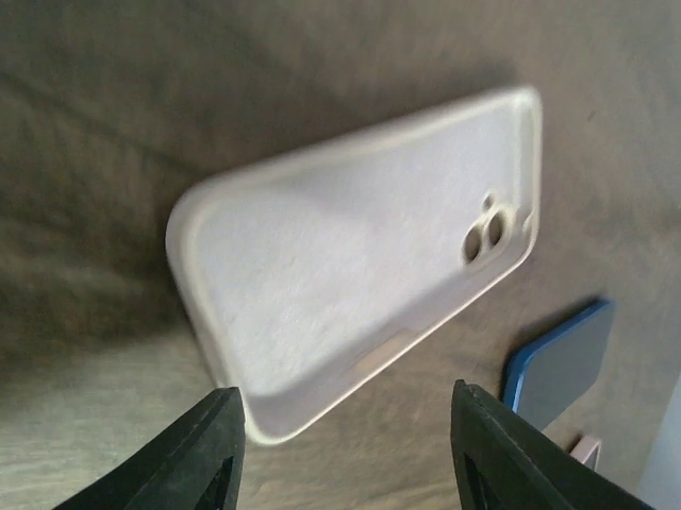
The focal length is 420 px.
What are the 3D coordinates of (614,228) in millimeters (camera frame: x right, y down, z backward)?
(192, -21, -294)

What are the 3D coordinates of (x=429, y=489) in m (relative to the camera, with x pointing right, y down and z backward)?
(0.043, 0.118, -0.211)

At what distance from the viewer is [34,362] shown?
0.09 m

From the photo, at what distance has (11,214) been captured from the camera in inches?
3.08

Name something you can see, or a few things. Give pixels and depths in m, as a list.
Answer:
- white empty phone case [351,255]: 0.131 m

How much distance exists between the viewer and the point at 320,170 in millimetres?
118

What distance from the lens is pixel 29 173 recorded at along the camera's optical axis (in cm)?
7.9

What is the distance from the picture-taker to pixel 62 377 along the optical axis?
0.09m

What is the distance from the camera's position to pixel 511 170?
0.592ft

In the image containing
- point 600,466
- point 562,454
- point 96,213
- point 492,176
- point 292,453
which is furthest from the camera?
point 600,466

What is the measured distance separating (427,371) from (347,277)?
0.07 meters

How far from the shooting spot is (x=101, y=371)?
96 mm

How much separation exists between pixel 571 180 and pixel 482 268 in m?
0.09

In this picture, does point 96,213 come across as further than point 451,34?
No

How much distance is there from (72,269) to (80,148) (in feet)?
0.08

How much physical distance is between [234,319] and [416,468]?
0.14 meters

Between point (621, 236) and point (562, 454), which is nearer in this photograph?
point (562, 454)

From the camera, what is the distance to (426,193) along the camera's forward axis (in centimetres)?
14.6
